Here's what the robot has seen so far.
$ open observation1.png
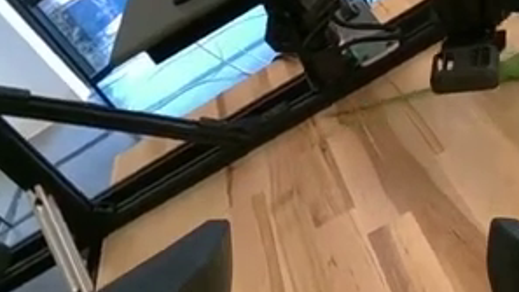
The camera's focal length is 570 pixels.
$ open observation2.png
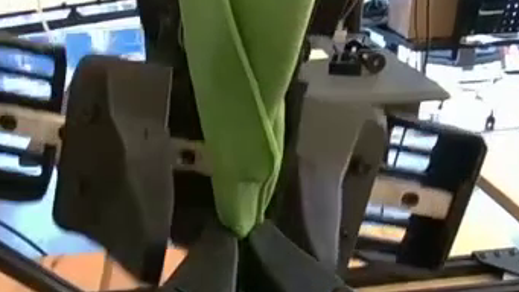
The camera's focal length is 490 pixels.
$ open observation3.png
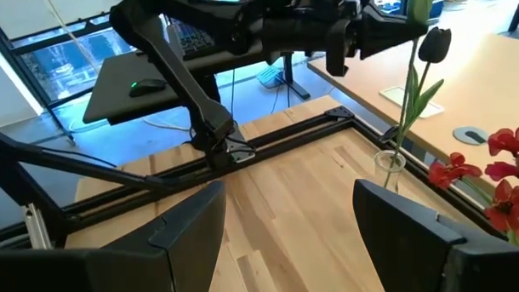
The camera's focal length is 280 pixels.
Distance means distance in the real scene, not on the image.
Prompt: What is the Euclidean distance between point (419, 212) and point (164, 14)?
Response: 51.1 centimeters.

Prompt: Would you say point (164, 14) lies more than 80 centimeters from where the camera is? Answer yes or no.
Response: No.

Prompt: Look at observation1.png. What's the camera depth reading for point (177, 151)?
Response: 75.0 centimeters.

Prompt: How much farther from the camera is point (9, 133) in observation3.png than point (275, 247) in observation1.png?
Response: 214.6 centimeters.

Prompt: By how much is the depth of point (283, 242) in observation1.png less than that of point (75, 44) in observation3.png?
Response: 185.7 centimeters.

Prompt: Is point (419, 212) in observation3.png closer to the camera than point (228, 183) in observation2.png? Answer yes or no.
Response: Yes.

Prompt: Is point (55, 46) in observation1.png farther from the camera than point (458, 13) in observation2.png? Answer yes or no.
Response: Yes.

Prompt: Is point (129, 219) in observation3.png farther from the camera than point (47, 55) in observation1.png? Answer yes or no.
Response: No.

